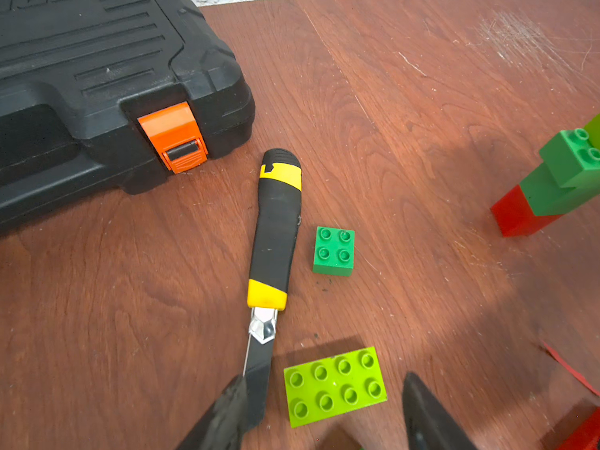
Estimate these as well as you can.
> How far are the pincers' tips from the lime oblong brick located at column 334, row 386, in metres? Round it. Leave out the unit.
0.09
